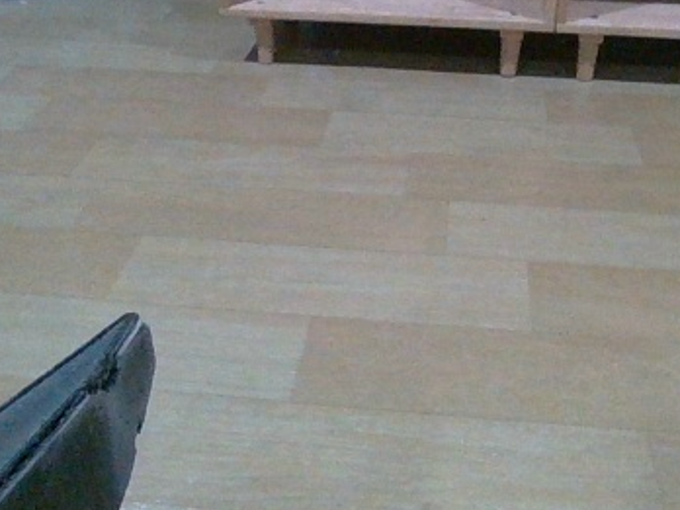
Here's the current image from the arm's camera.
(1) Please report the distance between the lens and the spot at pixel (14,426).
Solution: Approximately 3.2 in.
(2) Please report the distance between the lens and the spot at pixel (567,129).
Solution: Approximately 47.6 in.
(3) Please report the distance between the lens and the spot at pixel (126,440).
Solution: Approximately 3.8 in.
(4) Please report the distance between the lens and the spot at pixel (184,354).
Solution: Approximately 33.1 in.
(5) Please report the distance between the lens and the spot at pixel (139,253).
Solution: Approximately 38.6 in.
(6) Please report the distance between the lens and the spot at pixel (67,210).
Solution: Approximately 41.7 in.
